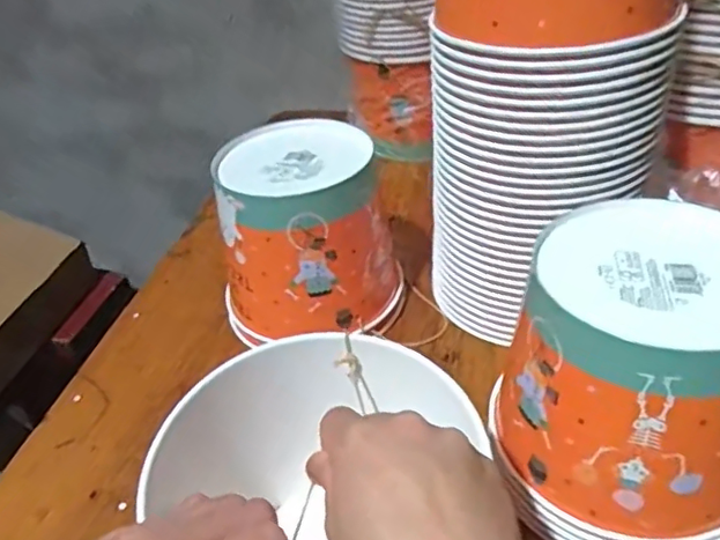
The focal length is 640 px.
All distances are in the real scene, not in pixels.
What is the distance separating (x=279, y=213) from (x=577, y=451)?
25.9cm

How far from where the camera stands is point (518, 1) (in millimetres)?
385

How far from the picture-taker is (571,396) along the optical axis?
0.343 m

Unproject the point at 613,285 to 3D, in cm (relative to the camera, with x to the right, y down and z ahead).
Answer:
(13.5, 0.9, 35.1)

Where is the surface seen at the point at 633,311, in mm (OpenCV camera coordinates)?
(138, 22, 332)

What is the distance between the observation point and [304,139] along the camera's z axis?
0.541 meters

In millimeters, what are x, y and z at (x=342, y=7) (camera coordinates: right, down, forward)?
(-20, -283, 703)

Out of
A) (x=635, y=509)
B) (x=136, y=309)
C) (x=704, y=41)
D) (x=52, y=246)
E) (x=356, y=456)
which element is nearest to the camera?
(x=356, y=456)

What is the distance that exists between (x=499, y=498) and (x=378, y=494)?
0.170 feet

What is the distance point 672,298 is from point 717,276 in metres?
0.031

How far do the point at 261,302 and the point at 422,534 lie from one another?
0.325 meters

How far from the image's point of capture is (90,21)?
4.190ft

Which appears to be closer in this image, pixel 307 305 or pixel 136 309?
pixel 307 305

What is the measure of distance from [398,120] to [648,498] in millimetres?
530

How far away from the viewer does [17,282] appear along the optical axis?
1.151 metres

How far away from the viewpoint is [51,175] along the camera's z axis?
155.5 cm

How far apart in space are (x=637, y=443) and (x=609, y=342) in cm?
5.8

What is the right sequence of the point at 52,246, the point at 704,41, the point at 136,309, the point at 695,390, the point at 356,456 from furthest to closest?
1. the point at 52,246
2. the point at 136,309
3. the point at 704,41
4. the point at 695,390
5. the point at 356,456

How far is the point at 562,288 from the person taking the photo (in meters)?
0.347

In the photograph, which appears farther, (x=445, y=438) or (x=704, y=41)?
(x=704, y=41)

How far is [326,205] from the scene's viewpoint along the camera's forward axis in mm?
484

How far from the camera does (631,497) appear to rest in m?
0.351

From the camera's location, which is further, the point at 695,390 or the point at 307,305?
the point at 307,305
